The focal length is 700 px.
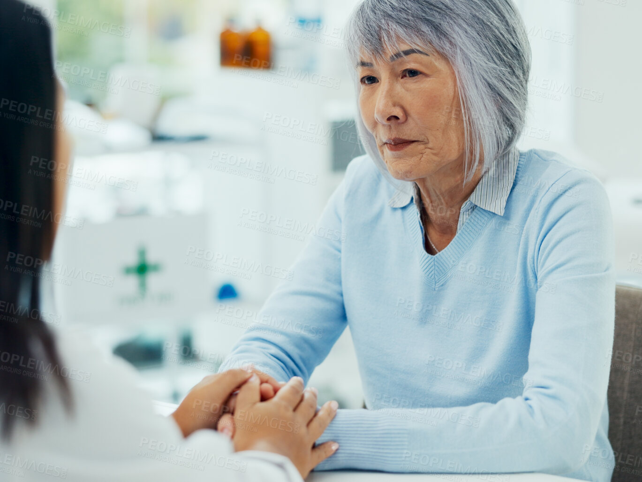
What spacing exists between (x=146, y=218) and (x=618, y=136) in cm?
351

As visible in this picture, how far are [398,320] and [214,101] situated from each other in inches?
84.1

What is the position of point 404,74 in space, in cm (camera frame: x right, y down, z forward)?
(13, -27, 114)

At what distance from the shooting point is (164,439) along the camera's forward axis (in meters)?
0.72

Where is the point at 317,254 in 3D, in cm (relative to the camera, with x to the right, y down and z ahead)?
(-1, 2, 131)

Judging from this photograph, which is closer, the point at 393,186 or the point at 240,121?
the point at 393,186

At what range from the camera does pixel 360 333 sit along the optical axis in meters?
1.24

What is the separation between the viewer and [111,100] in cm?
292

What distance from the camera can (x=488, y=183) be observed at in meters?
1.17

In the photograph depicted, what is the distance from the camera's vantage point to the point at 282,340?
3.98 feet

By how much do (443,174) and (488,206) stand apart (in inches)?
4.1

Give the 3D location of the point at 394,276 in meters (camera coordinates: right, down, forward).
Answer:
(0.13, 0.06, 1.22)

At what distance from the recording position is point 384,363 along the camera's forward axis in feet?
4.00

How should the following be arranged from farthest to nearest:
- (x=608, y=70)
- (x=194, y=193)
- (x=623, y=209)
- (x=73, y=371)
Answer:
1. (x=608, y=70)
2. (x=194, y=193)
3. (x=623, y=209)
4. (x=73, y=371)

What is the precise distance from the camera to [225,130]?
9.62 ft

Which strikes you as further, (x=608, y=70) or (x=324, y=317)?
(x=608, y=70)

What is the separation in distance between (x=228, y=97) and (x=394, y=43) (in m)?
2.13

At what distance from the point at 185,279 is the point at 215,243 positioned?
1.80 ft

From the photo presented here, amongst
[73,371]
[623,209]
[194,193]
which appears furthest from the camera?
[194,193]

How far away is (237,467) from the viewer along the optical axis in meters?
0.74

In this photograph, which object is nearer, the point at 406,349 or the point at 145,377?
the point at 406,349

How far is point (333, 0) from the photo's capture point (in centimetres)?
449

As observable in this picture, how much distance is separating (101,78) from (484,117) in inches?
177
